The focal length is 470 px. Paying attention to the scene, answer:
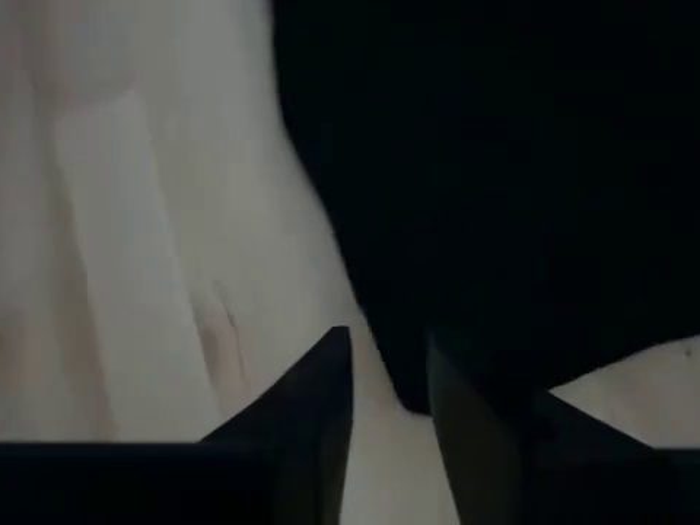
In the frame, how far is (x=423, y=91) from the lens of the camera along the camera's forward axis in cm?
19.2

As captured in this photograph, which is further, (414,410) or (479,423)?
(414,410)

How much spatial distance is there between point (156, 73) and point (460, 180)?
13.8 cm

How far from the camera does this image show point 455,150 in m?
0.188

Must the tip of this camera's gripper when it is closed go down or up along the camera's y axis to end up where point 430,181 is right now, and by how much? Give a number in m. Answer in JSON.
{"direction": "up", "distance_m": 0.051}

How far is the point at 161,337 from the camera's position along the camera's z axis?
0.191 metres

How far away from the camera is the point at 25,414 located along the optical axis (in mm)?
192

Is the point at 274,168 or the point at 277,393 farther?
the point at 274,168

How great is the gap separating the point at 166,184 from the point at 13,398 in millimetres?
110

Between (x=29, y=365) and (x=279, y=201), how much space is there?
125 millimetres

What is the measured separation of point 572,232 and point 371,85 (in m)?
0.099

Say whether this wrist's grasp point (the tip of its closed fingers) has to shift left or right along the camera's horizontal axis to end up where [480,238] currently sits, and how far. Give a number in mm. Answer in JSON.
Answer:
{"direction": "right", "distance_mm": 41}

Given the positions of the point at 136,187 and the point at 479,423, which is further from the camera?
the point at 136,187

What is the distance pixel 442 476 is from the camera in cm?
17.6

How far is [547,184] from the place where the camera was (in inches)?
7.21

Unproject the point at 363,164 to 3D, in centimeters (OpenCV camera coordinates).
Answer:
(0.6, -4.0, 19.0)

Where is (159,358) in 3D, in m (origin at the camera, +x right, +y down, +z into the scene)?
(-0.077, 0.039, 0.190)

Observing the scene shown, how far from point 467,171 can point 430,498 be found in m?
0.125

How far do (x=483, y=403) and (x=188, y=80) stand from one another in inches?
7.36

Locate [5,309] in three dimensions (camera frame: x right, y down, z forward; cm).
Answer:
(-14.7, 2.0, 19.8)

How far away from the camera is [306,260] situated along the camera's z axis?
18.9cm

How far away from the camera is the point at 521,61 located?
7.45 inches

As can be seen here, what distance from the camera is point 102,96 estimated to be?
20.5 cm

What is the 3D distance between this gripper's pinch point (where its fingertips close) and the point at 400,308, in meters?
0.075

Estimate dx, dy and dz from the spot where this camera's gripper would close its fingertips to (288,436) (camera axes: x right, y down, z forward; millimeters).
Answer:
(-17, 3, -51)
